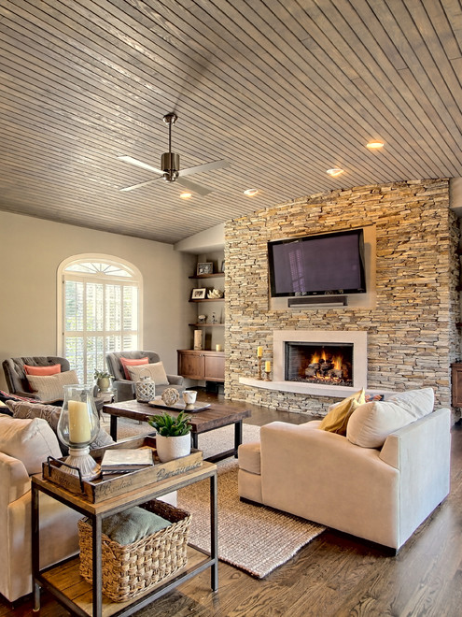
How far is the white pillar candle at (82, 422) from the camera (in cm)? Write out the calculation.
Edge pixels: (80, 401), (80, 443)
True size ≈ 18.1 cm
Apparent size = 443 - 401 = 42 px
Focal length ≈ 470 px
Depth = focal length * true size / apparent size = 470 * 18.1 / 42 = 202.5 cm
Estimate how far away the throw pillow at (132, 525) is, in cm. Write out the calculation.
Edge pixels: (102, 529), (171, 523)
True size ≈ 30.0 cm
Apparent size = sqrt((171 - 102)^2 + (529 - 523)^2) = 69 px
Depth = focal length * true size / apparent size = 470 * 30.0 / 69 = 204.3 cm
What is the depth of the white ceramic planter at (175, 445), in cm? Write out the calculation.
Edge pixels: (156, 447), (191, 447)
True size ≈ 15.9 cm
Apparent size = 191 - 156 = 35 px
Depth = focal length * true size / apparent size = 470 * 15.9 / 35 = 213.5 cm
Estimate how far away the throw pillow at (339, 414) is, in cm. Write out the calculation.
Edge pixels: (362, 388), (334, 433)
True size ≈ 33.4 cm
Apparent size = sqrt((362 - 334)^2 + (433 - 388)^2) = 53 px
Depth = focal length * true size / apparent size = 470 * 33.4 / 53 = 296.2 cm
